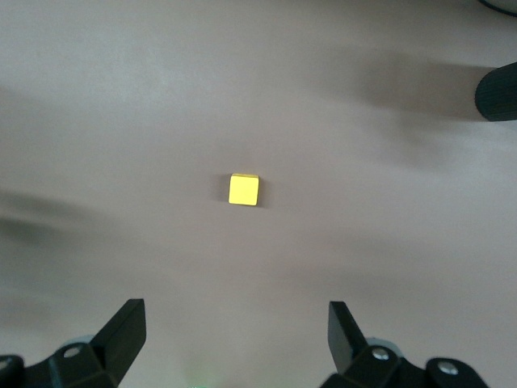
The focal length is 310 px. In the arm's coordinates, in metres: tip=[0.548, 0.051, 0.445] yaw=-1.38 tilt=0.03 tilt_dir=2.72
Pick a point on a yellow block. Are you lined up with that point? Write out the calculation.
Yellow block: pixel (243, 183)
Where the gripper would land: (256, 197)
Gap right in the picture ≈ -0.022 m
Gap up in the picture ≈ 0.024 m
Picture right, in the arm's axes = (cos(yaw), sin(yaw)) = (cos(-1.38), sin(-1.38)) = (0.190, -0.982)
Picture up, in the arm's axes = (-sin(yaw), cos(yaw)) = (0.982, 0.190)
Move = gap right · picture right + gap up · picture up = -0.022 · (0.190, -0.982) + 0.024 · (0.982, 0.190) = (0.019, 0.026) m
Target = tip + move = (0.548, 0.051) + (0.019, 0.026) = (0.567, 0.077) m
Distance to move = √(0.019² + 0.026²) = 0.032 m
Lined up (within 0.02 m)? 0.032 ≥ 0.02, so no
